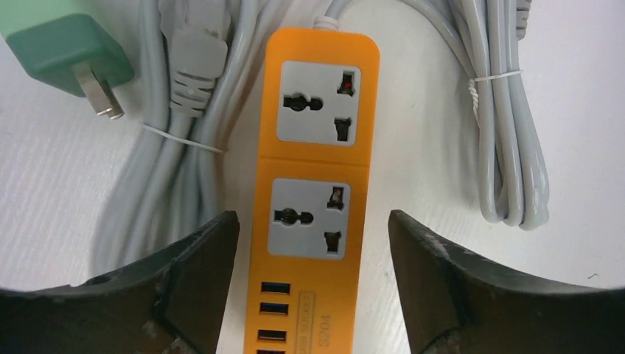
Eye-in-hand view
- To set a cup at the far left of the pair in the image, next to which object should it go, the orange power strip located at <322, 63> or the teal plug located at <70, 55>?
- the teal plug
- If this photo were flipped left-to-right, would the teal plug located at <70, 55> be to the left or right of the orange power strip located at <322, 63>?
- right
